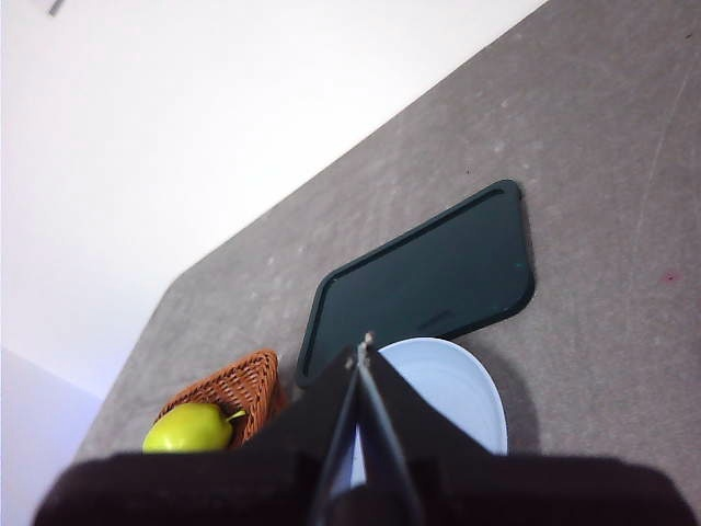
How far is the plate at (x=455, y=388) from where the picture was taken? Answer in inches.
Answer:
14.6 inches
Depth of point (x=338, y=436) from the viewer? Answer in inches.
Answer:
3.6 inches
Please report the distance between the lens and point (x=48, y=454). Answer in inches.
Answer:
42.1 inches
Between point (x=286, y=292) and point (x=590, y=230), which is further from where the shot was taken?
Answer:
point (x=286, y=292)
depth check: point (x=234, y=103) vs point (x=325, y=283), which is farther
Answer:
point (x=234, y=103)
From the camera, how far is point (x=165, y=63)? Answer in inches.
Answer:
31.5 inches
I'd like to know the distance between the plate at (x=455, y=388) and point (x=234, y=103). Answer in inches.
Answer:
25.7 inches
